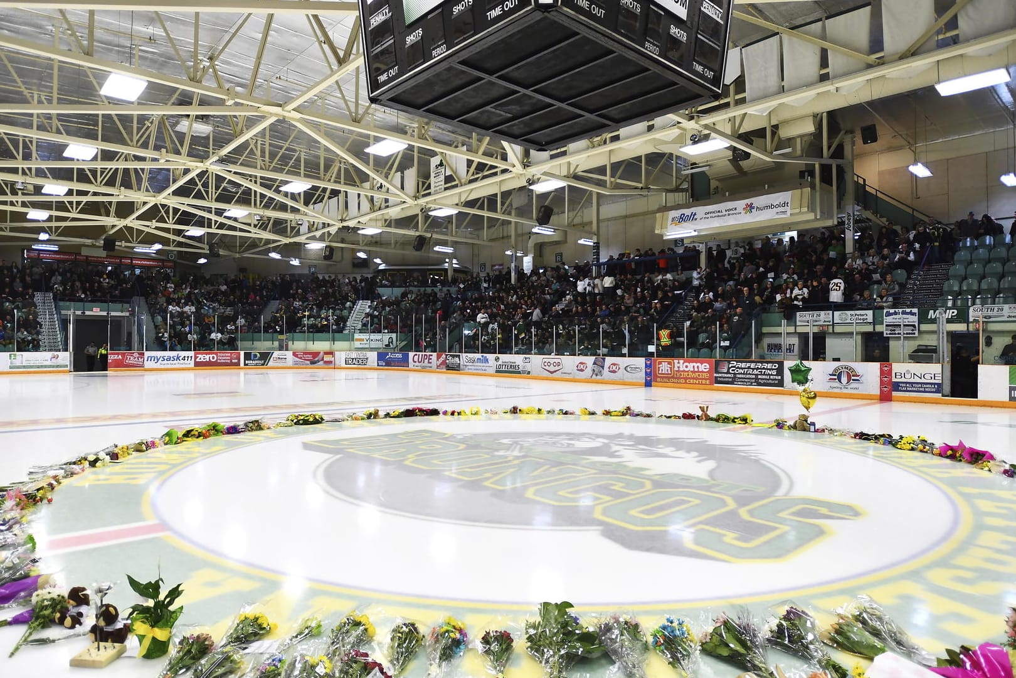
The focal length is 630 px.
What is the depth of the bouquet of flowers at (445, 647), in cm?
295.7
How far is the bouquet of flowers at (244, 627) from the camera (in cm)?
301.6
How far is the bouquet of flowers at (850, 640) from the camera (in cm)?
297.9
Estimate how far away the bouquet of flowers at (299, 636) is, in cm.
298.8
